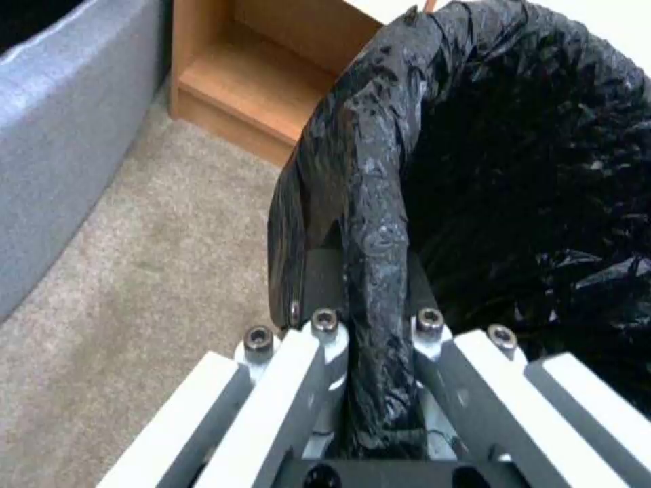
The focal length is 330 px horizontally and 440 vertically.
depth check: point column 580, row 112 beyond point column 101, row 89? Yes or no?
no

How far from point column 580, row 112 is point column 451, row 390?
about 16.2 cm

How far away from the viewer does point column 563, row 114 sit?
about 17.5 cm

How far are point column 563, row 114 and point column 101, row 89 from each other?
about 49.8 cm

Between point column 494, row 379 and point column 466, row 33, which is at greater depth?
point column 466, row 33

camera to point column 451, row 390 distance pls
about 7.7 cm

